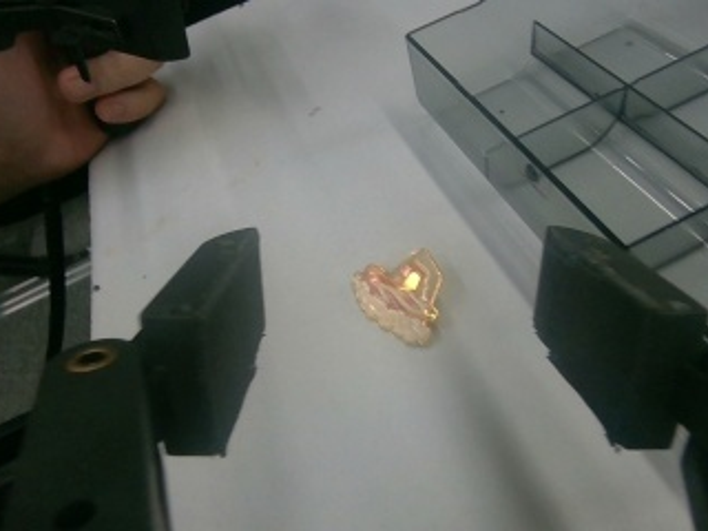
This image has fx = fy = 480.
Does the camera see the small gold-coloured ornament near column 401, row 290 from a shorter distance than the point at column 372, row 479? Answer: no
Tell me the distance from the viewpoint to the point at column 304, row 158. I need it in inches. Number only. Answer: 9
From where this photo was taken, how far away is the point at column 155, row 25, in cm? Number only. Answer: 17
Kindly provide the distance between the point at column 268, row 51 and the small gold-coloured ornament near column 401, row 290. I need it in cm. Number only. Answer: 21
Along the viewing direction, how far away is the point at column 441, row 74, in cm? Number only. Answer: 18
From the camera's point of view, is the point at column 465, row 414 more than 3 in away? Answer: yes
